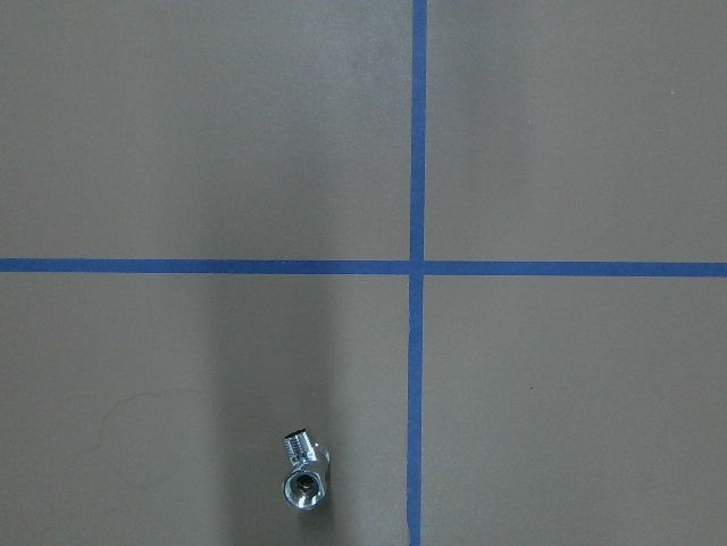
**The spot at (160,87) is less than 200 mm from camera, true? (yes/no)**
No.

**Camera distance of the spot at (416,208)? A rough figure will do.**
Roughly 377 mm.

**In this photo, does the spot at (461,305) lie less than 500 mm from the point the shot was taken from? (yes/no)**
Yes.

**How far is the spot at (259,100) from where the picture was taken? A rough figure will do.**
Roughly 381 mm.

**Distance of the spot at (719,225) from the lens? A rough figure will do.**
Roughly 368 mm.

